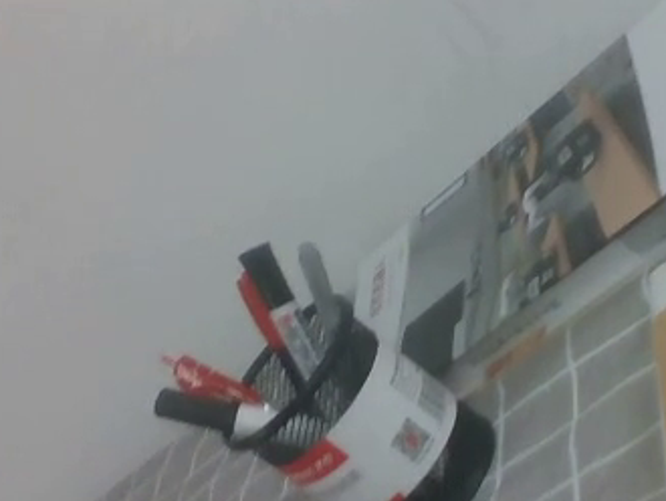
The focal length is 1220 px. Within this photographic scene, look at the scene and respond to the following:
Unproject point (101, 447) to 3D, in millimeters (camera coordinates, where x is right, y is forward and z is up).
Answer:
(-190, 1022, -163)

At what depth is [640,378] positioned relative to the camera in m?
0.50

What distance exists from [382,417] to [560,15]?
33.1 cm

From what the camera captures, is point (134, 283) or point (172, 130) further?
point (134, 283)

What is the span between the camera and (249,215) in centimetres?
87.5

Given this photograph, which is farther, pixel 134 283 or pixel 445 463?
pixel 134 283

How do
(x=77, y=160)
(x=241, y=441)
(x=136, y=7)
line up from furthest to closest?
(x=77, y=160) > (x=136, y=7) > (x=241, y=441)

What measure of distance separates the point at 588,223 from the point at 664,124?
62 mm

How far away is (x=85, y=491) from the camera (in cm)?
104.6

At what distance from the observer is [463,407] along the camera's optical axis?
571 mm

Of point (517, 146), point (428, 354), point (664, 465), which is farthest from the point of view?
point (517, 146)

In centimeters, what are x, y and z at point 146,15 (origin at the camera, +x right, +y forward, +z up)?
(-11.6, 79.7, 14.8)

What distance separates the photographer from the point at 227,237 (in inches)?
34.99

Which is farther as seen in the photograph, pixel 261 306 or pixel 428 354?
pixel 428 354

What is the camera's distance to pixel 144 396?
0.99m

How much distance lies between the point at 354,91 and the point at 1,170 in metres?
0.26

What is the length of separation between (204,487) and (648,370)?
0.42 metres

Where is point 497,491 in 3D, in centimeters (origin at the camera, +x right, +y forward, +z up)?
(7.3, 53.6, -10.8)

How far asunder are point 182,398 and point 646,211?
22.7 cm

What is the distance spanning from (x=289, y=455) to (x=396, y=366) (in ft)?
0.20

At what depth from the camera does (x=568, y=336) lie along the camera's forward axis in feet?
1.90

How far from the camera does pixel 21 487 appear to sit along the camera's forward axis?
105.7 cm

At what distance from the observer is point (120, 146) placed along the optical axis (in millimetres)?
855
